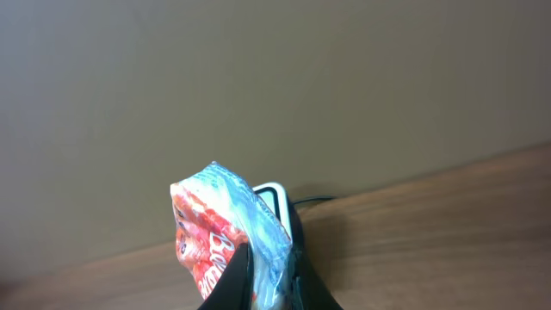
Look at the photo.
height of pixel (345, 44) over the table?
19.5 centimeters
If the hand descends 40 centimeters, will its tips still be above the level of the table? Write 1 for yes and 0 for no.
0
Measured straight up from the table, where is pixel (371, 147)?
6.5 centimeters
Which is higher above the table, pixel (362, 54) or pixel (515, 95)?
pixel (362, 54)
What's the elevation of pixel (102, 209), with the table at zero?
10.5 centimeters
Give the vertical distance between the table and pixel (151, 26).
29.9 centimeters
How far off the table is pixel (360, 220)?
0.0 centimeters
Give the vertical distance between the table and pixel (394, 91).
12.6 centimeters
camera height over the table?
27.3 centimeters
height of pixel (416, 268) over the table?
0.0 centimeters
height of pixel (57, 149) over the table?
23.0 centimeters
